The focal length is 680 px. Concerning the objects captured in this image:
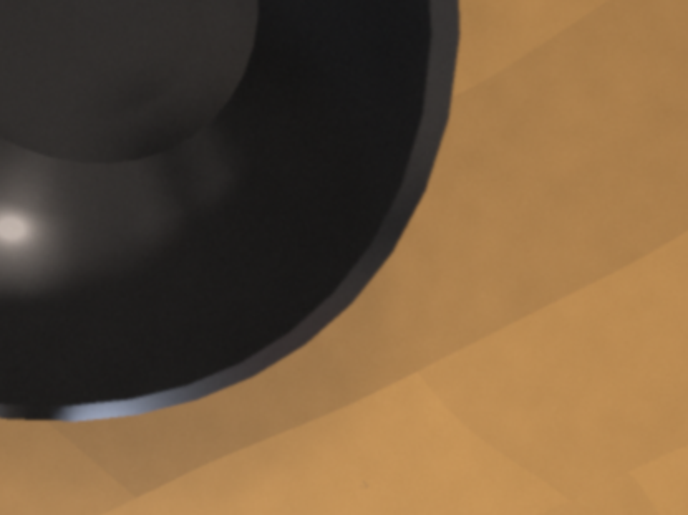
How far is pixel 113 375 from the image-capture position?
102 mm

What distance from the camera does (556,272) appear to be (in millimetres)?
135

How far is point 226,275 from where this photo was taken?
4.23 inches

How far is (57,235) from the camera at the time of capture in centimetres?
11.5

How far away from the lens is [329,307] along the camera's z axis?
89mm

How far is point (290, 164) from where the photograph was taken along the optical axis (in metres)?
0.105

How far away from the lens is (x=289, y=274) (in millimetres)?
100

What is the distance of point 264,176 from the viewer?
0.108 meters

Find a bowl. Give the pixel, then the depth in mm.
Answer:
[87, 85], 110 mm
